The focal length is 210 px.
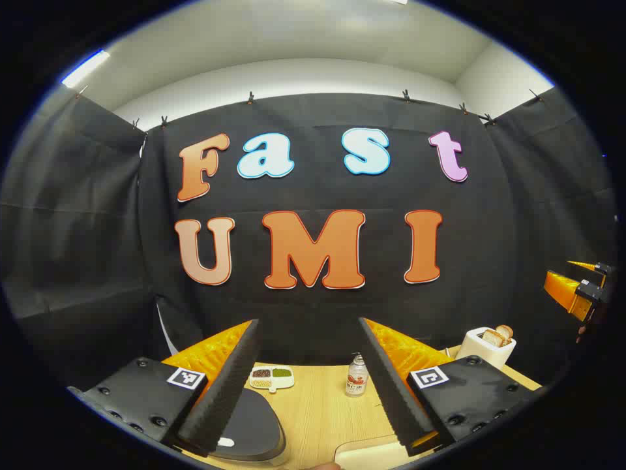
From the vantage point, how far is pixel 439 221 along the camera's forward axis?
0.665 meters

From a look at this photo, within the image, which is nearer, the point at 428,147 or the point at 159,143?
the point at 428,147

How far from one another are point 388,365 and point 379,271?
2.164ft

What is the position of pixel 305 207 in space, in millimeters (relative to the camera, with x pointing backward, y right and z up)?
(-739, -27, 110)

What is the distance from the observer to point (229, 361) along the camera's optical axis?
2.80 inches

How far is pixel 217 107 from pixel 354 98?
705mm

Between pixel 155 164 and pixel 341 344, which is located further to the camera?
pixel 155 164

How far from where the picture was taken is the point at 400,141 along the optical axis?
73.5cm

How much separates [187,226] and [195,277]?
0.271 m

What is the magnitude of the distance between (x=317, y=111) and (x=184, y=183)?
0.716m

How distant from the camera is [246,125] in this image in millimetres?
805

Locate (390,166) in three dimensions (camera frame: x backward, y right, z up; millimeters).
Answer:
(-729, 300, 298)

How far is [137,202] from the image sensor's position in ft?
2.708

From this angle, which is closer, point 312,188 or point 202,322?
point 312,188

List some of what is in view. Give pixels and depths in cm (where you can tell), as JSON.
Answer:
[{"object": "divided dish", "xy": [272, 376], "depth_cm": 57.8}, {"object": "bottle", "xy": [356, 377], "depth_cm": 45.0}, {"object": "wooden counter", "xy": [317, 411]}, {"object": "toaster", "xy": [486, 346]}]

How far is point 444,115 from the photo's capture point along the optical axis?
0.716m

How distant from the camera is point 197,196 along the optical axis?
816 millimetres

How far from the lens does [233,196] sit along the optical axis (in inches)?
30.93
